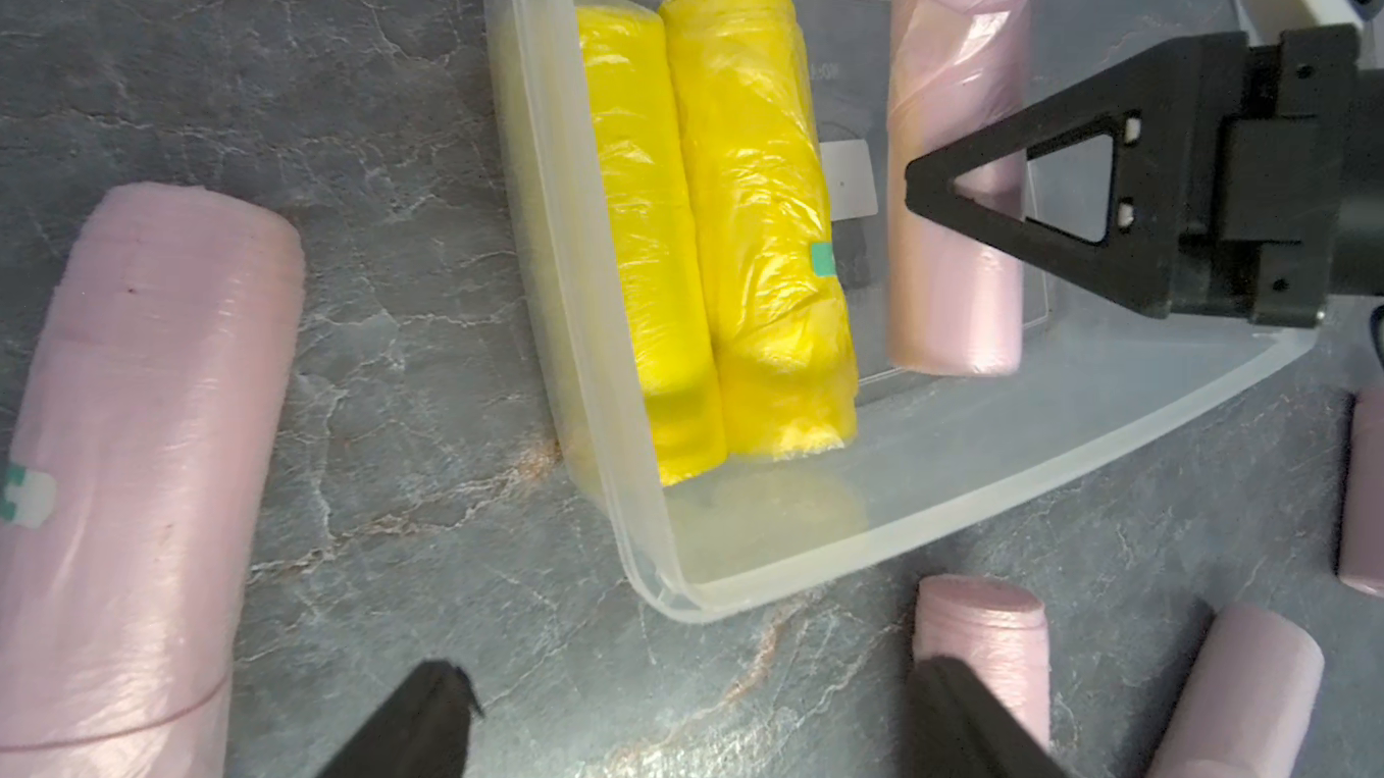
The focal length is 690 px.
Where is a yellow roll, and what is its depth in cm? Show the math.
Position in the image: (774, 301)
Opposite edges: (696, 231), (829, 209)
Apparent size = sqrt((829 - 696)^2 + (231 - 209)^2) = 135 px
Actual size: about 4.3 cm
Depth = focal length * actual size / apparent size = 690 * 4.3 / 135 = 22.0 cm
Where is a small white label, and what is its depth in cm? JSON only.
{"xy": [849, 177], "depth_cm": 28.8}
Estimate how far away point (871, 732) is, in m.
0.280
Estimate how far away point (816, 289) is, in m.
0.210
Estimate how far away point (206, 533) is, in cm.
14.9
